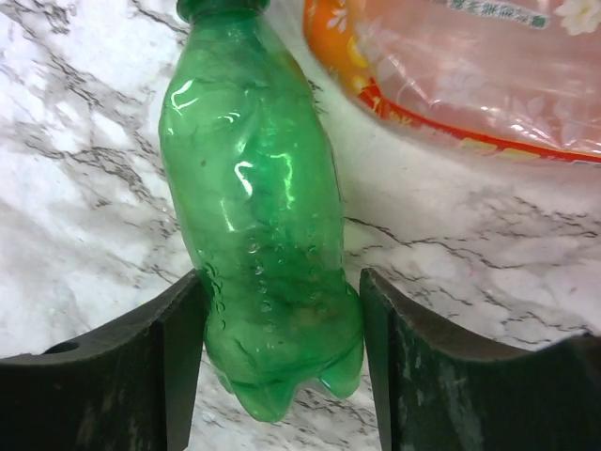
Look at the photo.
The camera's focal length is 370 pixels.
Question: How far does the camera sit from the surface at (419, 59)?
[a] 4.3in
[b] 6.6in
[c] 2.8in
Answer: [a]

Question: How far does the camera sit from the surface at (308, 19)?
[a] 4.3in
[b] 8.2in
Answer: [a]

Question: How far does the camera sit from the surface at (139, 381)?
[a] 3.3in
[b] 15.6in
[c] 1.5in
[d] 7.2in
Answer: [a]

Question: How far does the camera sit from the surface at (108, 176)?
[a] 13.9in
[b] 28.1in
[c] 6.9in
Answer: [c]

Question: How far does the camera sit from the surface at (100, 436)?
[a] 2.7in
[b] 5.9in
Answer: [a]

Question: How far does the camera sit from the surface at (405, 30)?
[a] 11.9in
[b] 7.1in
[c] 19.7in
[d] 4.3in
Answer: [d]

